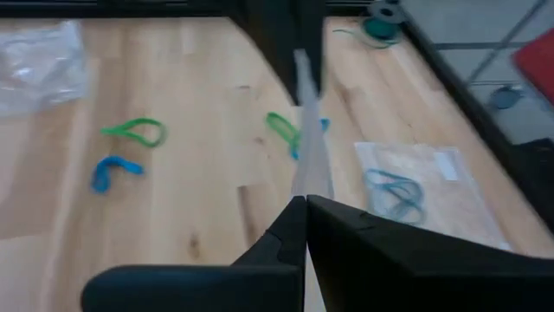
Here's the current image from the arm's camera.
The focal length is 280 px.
The estimated depth of the spot at pixel <261, 243> from the camera is 69 mm.
Of the spot at pixel <444, 43> and the spot at pixel <297, 35>, the one with the larger depth is the spot at pixel <444, 43>.
Looking at the spot at pixel <202, 273> and the spot at pixel <113, 241>, what sits nearer the lens is the spot at pixel <202, 273>.
The actual distance between the spot at pixel <46, 113> and the spot at pixel <202, 273> is close to 403 mm.
The distance of the spot at pixel <444, 43> from the spot at pixel <113, 241> is about 2199 mm.
